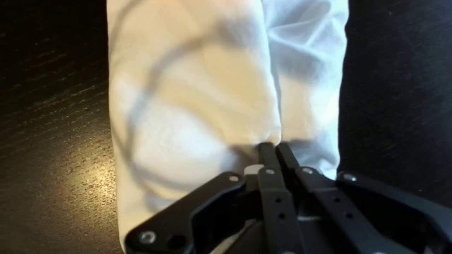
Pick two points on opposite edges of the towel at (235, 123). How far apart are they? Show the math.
Actual size ≈ 14.5 cm
Endpoints: (111, 123), (337, 123)
Apparent size = 337 - 111 = 226 px
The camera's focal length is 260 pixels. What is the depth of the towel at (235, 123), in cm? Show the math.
Distance from the camera = focal length · actual size / apparent size = 260 · 14.5 / 226 = 16.7 cm
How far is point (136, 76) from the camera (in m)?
0.162
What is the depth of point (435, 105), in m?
0.203
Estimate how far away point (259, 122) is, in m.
0.155
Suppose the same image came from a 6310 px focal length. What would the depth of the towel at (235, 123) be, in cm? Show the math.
Distance from the camera = focal length · actual size / apparent size = 6310 · 14.5 / 226 = 404.8 cm
